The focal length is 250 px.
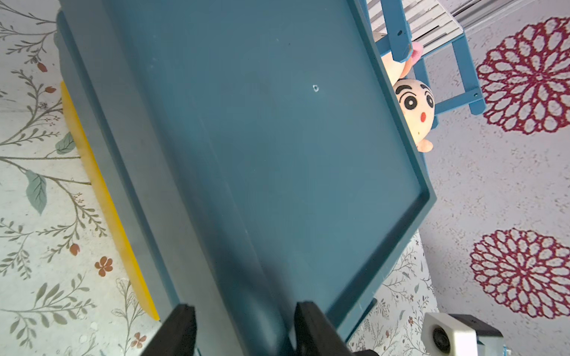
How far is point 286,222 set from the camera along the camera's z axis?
113 millimetres

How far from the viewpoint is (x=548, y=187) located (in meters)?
0.590

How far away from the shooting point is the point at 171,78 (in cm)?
8.2

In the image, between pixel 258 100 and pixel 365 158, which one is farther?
pixel 365 158

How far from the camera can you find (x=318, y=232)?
12.5 cm

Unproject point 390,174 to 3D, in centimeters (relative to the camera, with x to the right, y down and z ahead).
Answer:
(7.1, -0.3, 18.4)

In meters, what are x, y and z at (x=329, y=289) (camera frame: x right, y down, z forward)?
(0.019, 0.048, 0.120)

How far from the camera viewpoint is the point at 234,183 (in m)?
0.100

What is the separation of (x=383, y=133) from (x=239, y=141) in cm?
12.4

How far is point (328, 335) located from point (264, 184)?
0.057 metres

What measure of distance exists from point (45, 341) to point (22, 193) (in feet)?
0.407

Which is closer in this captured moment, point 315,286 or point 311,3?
point 315,286

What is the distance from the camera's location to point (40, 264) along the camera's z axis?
0.199m

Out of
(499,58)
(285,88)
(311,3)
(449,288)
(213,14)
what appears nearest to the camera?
(213,14)

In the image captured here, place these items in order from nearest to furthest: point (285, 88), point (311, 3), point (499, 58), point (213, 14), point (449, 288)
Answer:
point (213, 14) → point (285, 88) → point (311, 3) → point (499, 58) → point (449, 288)

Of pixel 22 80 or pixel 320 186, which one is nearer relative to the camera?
pixel 320 186

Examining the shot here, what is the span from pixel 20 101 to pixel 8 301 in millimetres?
172

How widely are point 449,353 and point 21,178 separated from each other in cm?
40.7

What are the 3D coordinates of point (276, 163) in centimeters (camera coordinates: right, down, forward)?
(-0.5, -0.6, 11.8)

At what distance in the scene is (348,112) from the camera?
0.547 feet

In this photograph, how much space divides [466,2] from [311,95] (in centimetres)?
71.6

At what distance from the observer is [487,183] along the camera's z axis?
657 mm

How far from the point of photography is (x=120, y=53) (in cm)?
8.2
